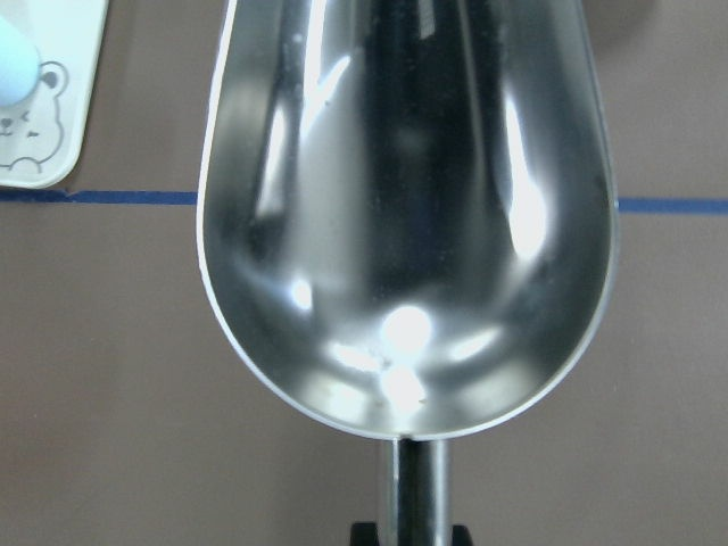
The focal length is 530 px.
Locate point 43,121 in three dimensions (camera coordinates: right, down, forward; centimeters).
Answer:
(-24.4, -11.4, 39.8)

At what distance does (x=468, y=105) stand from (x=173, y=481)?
1.063ft

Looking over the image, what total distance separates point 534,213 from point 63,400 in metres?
0.365

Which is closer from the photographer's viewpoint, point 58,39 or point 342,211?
point 342,211

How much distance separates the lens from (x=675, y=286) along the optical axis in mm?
327

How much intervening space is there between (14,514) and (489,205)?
0.407 metres

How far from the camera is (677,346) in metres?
0.323

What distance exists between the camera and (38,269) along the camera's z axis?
386 mm

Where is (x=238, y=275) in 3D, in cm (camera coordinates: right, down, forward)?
(-3.1, 0.1, 12.9)

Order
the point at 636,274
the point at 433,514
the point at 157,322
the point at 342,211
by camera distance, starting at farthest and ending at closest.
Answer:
the point at 157,322
the point at 636,274
the point at 342,211
the point at 433,514

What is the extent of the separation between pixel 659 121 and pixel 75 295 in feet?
1.369

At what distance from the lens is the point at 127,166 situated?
386 mm

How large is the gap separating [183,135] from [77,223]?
101mm

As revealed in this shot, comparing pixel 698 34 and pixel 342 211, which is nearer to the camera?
pixel 342 211

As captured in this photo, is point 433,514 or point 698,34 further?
point 698,34

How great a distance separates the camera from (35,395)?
37.5 centimetres

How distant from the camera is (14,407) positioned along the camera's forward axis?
376mm

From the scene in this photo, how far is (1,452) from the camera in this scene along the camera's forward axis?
374 millimetres

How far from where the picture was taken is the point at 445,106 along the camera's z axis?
143mm

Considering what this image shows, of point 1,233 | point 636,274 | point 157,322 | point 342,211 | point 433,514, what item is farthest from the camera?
point 1,233

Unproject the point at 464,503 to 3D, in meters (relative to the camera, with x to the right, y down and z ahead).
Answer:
(0.062, 0.145, 0.328)

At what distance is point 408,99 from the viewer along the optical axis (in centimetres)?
14.2

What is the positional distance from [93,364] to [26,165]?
0.526 ft
